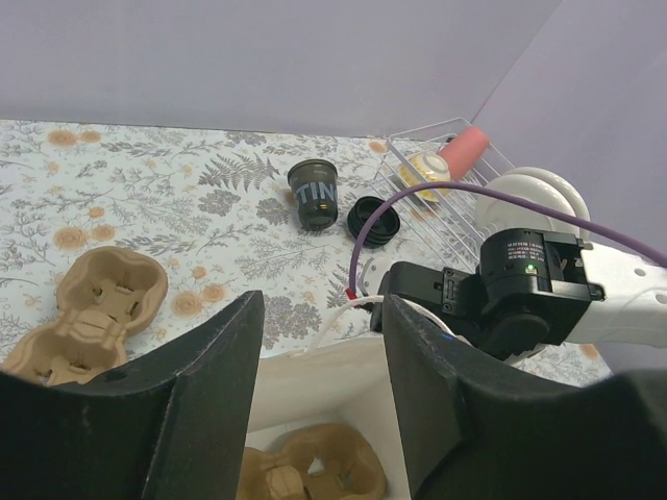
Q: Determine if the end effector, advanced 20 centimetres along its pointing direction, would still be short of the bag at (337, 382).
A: Nope.
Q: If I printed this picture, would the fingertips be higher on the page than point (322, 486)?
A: Yep.
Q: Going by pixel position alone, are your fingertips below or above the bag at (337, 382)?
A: Above.
